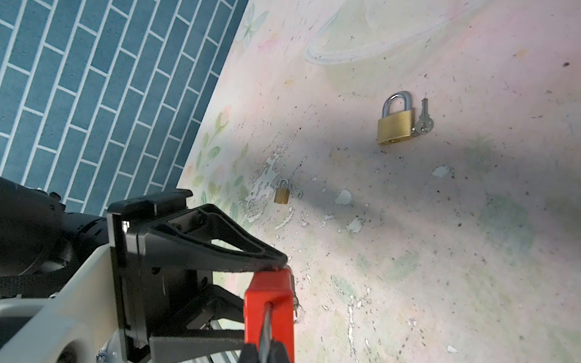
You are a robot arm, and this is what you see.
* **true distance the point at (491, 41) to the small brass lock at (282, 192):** 26.2 centimeters
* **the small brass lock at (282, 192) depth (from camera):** 40.4 centimeters
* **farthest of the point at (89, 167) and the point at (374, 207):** The point at (89, 167)
